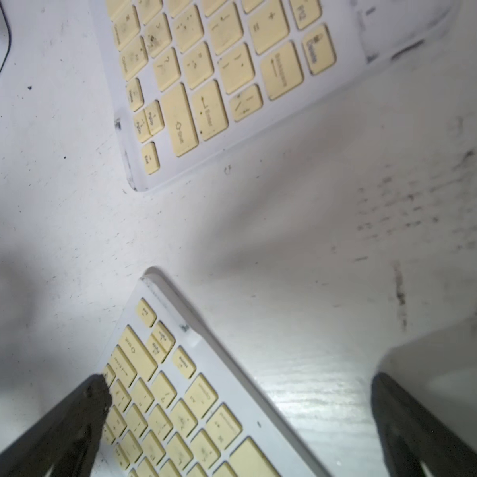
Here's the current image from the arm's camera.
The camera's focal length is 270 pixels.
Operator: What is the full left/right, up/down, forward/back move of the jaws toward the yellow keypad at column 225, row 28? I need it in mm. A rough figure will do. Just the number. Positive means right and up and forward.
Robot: (-7, 110, 77)
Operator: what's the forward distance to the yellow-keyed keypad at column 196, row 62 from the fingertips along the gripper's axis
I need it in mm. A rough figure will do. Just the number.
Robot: 81
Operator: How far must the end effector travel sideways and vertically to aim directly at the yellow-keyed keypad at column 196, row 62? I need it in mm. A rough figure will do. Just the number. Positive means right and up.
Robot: (-21, 99)
